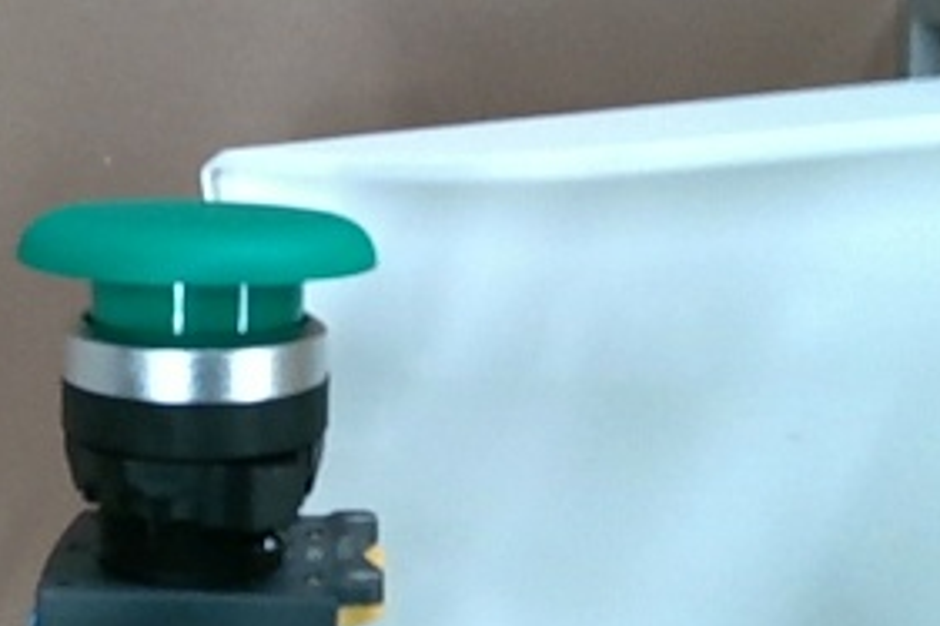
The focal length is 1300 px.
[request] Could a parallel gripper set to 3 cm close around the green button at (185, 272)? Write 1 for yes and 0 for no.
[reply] 1
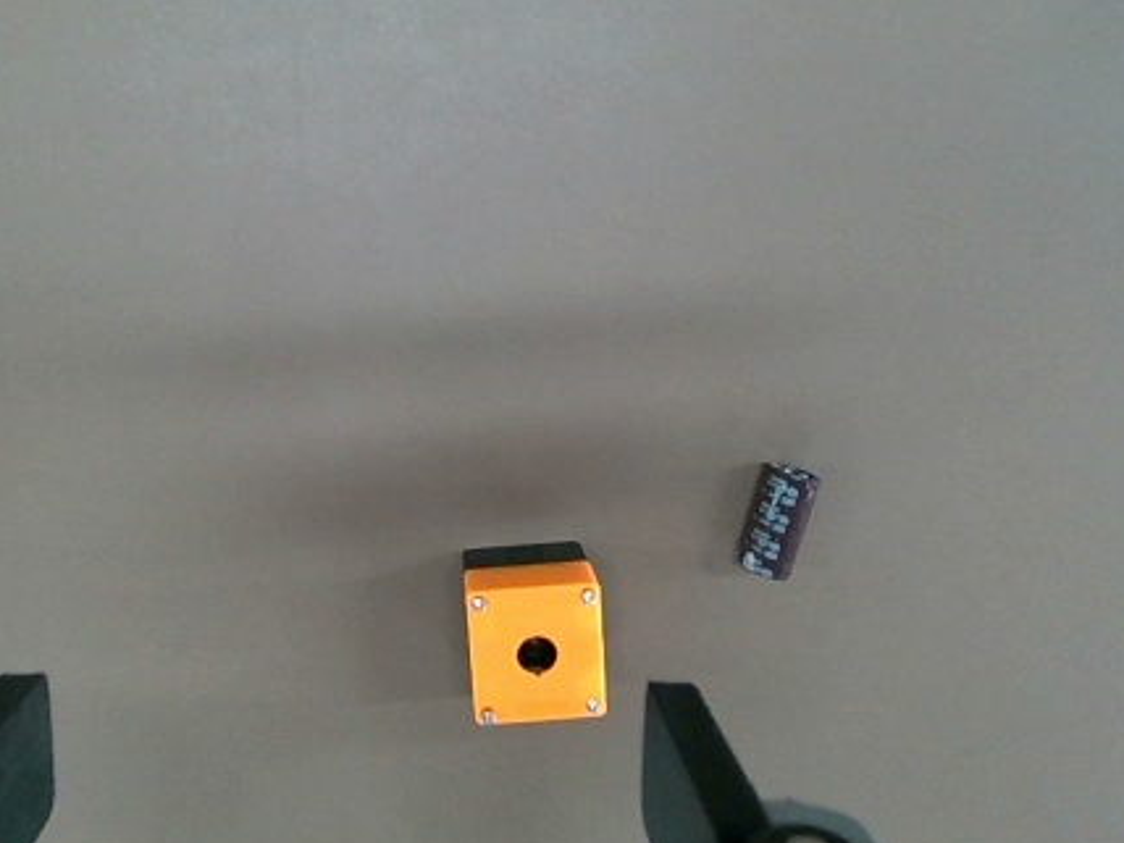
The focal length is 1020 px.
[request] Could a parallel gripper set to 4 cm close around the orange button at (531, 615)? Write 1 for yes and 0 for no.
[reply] 0
